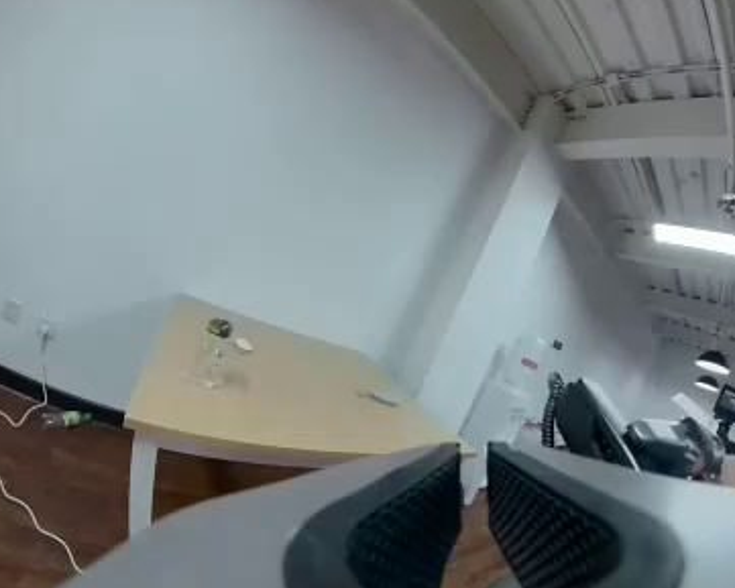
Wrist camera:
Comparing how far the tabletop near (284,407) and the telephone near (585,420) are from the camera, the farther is the tabletop.
